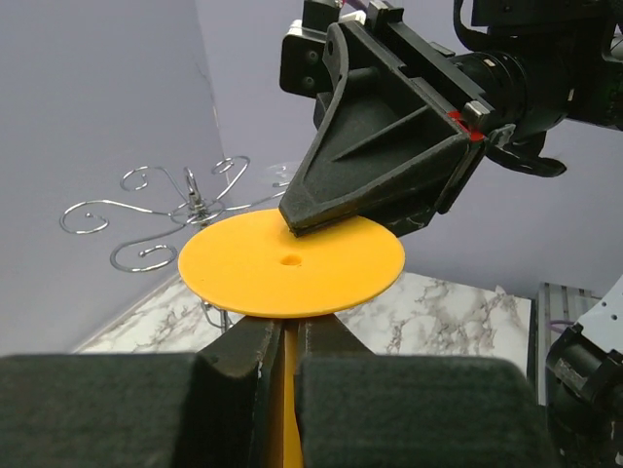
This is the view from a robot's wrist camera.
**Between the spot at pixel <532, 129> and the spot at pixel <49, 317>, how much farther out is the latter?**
41.7 centimetres.

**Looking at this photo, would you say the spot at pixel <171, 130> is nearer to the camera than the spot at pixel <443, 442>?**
No.

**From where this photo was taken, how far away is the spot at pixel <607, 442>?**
45.7 centimetres.

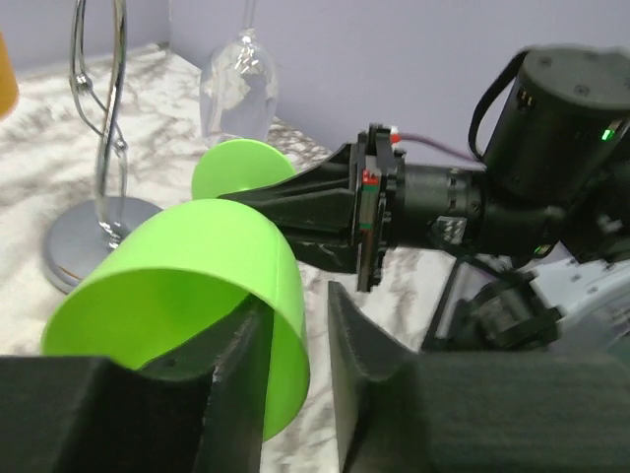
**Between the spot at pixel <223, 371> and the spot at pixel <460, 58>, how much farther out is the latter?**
52.0 centimetres.

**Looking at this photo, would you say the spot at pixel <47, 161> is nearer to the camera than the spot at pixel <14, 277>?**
No.

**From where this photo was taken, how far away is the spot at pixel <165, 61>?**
76.0 centimetres.

